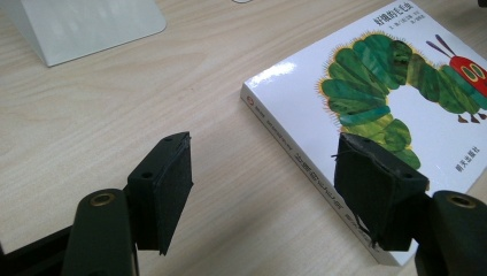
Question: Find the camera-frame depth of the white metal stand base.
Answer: 171 mm

